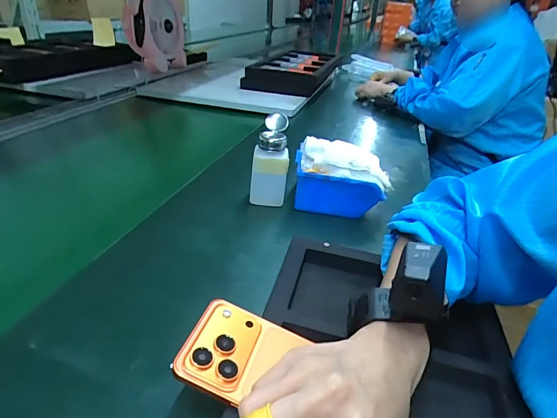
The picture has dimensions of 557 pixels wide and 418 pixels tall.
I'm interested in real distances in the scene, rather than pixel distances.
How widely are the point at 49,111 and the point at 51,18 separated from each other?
1.223 m

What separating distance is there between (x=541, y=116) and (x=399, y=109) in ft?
1.207

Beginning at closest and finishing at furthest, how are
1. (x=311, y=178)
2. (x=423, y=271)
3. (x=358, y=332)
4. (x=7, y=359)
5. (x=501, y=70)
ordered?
(x=423, y=271) < (x=358, y=332) < (x=7, y=359) < (x=311, y=178) < (x=501, y=70)

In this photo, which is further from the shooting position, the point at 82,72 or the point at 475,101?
the point at 82,72

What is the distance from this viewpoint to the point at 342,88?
133.4 centimetres

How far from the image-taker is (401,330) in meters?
0.265

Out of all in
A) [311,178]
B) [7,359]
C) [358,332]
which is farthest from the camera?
[311,178]

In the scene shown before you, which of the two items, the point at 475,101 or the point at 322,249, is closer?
the point at 322,249

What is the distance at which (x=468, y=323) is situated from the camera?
0.348 meters

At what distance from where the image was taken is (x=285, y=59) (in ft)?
4.027

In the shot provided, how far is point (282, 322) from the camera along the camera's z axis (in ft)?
1.073

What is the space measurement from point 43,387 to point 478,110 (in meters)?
1.015

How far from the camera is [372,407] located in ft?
0.671

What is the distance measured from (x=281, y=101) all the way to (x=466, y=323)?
2.590ft

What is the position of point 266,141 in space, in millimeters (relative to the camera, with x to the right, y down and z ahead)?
(-16, -93, 514)

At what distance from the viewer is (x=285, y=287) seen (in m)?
0.372

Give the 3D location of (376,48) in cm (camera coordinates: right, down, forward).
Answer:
(62.2, -101.4, 235.9)

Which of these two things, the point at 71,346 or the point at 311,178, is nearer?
the point at 71,346

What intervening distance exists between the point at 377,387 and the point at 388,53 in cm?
251.3

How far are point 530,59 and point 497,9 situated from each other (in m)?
0.153

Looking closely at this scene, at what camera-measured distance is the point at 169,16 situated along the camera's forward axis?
1080 millimetres

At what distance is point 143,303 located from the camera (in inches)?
14.27

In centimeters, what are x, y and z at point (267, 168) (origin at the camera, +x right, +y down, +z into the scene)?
(-1.6, -5.8, 52.4)
